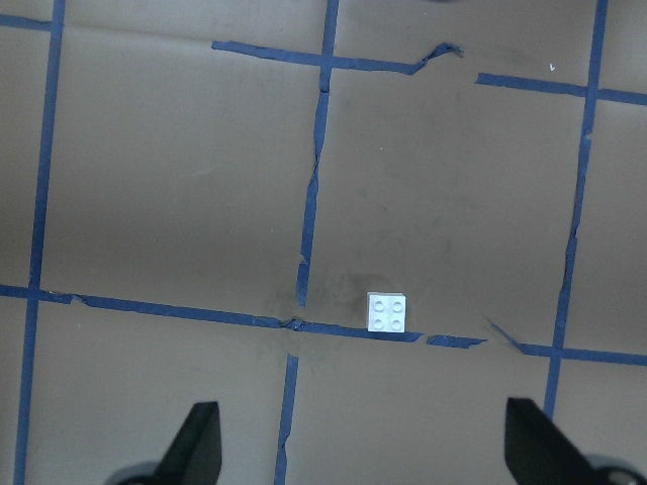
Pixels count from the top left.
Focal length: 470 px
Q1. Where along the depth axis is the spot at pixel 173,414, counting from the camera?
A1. The spot at pixel 173,414 sits about 42.9 centimetres away.

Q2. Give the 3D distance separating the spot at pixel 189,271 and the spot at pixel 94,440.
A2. They're about 18.0 centimetres apart.

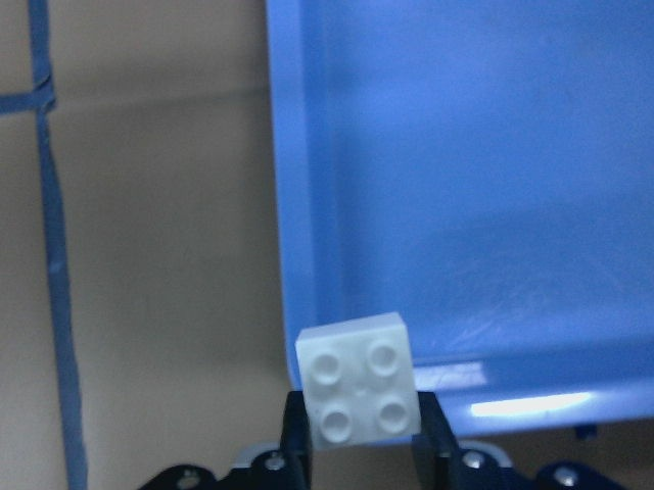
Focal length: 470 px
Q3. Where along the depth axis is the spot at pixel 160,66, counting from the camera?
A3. The spot at pixel 160,66 sits about 22.9 centimetres away.

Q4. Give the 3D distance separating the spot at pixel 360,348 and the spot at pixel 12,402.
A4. They're about 18.4 centimetres apart.

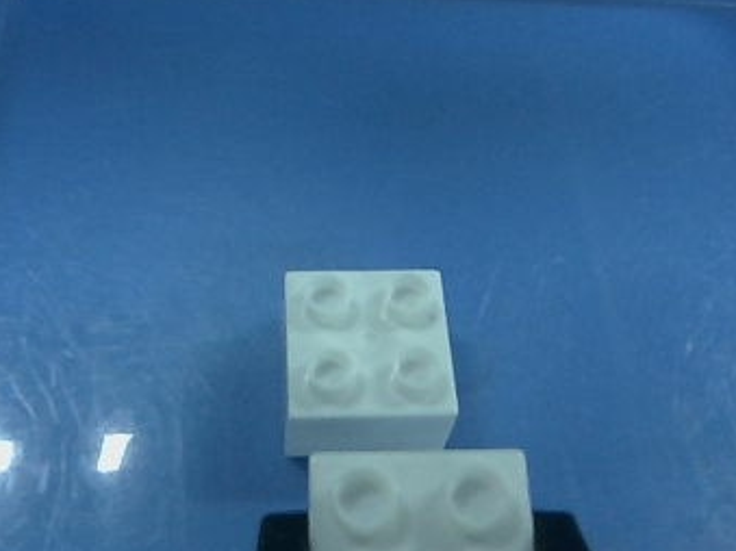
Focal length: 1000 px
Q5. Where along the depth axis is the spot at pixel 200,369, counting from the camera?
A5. The spot at pixel 200,369 sits about 21.2 centimetres away.

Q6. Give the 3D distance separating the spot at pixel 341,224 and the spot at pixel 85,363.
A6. They're about 6.6 centimetres apart.

